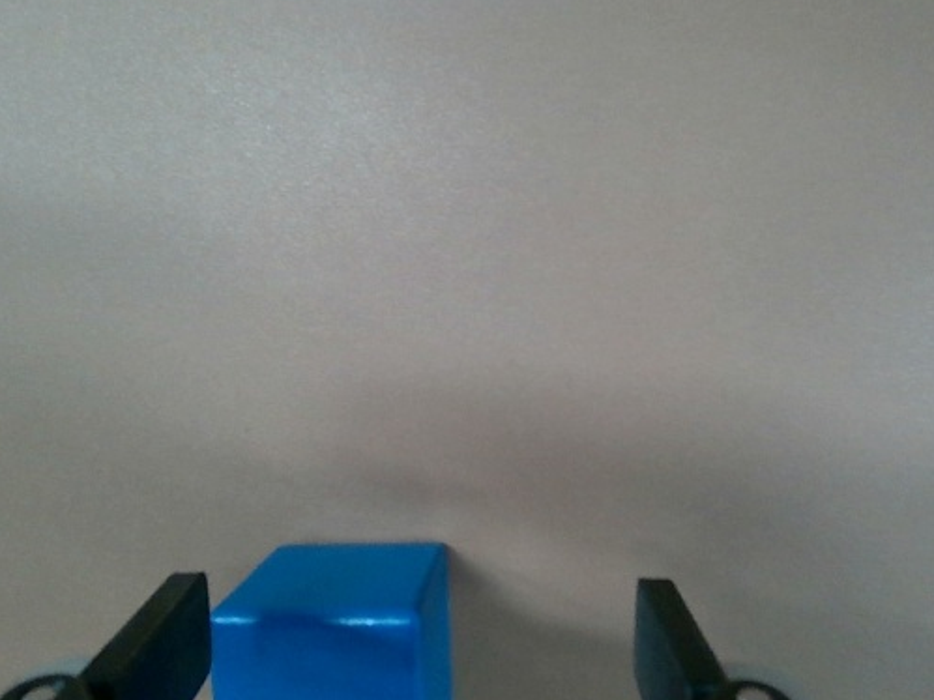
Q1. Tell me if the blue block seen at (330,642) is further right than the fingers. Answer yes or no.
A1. No.

